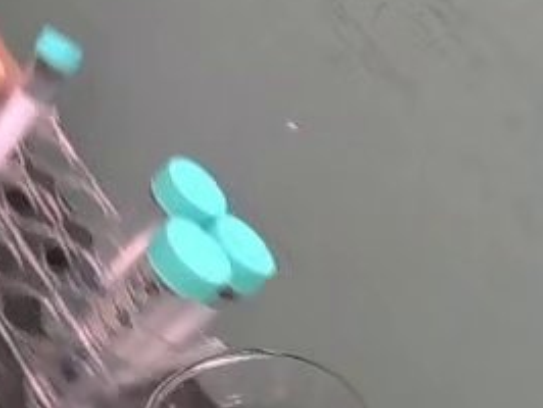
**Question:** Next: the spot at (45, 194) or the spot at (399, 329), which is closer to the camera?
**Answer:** The spot at (45, 194)

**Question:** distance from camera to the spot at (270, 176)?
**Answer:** Approximately 0.745 m

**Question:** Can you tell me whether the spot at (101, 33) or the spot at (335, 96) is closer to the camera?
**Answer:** The spot at (335, 96)

